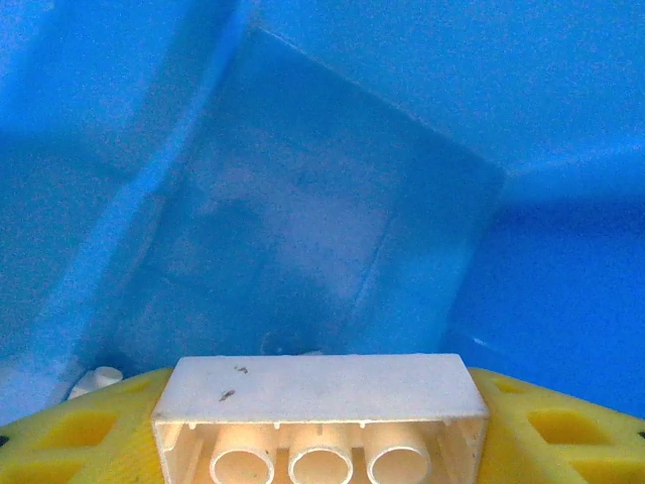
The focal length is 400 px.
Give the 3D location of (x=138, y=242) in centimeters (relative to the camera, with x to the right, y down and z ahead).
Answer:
(-6.5, 0.0, 14.3)

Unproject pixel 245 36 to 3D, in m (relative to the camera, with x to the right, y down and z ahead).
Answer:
(-0.027, -0.077, 0.147)

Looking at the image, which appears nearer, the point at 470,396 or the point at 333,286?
the point at 470,396

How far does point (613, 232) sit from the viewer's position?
0.12 meters

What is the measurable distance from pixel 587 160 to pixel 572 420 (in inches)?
4.04

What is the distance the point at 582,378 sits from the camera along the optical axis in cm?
10.7

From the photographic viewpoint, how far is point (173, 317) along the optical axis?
146 mm

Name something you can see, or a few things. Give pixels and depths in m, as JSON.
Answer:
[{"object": "white brick", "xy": [319, 401], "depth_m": 0.074}]

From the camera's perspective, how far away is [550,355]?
0.12m

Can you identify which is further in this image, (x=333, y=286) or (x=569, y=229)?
(x=333, y=286)

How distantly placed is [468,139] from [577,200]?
4.8cm

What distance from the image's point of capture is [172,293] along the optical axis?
0.478 ft

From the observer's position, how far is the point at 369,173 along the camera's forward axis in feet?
0.52

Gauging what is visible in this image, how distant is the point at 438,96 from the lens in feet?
0.48

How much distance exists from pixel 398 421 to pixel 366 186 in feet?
0.34

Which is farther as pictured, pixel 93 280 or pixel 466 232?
pixel 466 232

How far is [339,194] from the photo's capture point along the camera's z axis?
0.16 metres

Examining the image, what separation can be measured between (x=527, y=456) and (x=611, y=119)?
110mm
